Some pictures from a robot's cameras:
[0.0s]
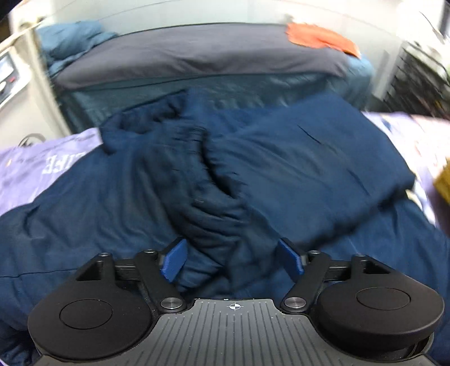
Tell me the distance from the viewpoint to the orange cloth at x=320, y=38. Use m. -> 0.557m
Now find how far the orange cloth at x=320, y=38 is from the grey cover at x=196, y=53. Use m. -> 0.458m
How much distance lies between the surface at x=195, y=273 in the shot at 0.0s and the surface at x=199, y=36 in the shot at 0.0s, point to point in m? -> 0.913m
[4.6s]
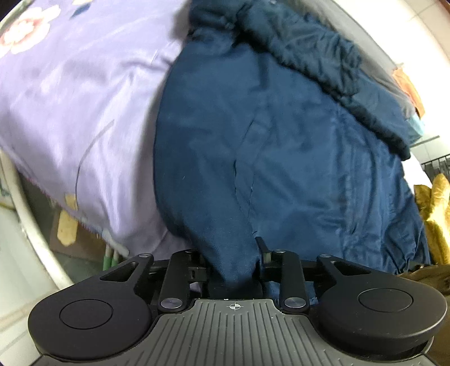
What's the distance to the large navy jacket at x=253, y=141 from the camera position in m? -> 0.203m
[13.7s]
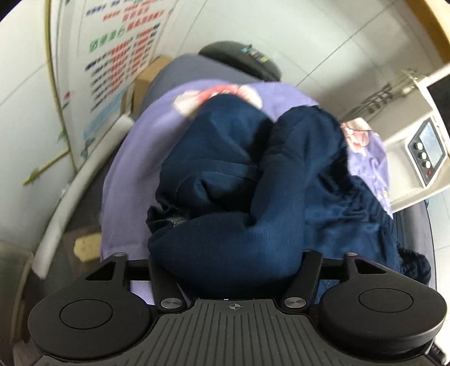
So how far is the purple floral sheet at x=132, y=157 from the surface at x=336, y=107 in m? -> 0.989m
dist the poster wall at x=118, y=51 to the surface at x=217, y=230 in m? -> 0.674m
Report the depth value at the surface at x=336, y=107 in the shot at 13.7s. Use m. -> 0.866m
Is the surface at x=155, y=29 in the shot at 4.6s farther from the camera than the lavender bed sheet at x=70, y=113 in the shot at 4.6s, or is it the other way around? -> the surface at x=155, y=29 in the shot at 4.6s
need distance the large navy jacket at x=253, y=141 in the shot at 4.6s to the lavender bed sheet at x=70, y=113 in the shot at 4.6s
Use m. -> 0.191m
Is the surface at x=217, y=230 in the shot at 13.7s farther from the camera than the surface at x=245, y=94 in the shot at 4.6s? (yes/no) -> no
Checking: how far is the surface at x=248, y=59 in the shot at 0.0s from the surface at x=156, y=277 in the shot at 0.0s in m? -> 0.730m
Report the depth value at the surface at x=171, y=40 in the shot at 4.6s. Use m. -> 0.215m
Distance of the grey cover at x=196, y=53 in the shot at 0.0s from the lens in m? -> 0.598m
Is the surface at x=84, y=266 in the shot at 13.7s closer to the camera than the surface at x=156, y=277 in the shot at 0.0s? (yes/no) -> no
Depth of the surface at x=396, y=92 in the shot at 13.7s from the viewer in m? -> 0.526m
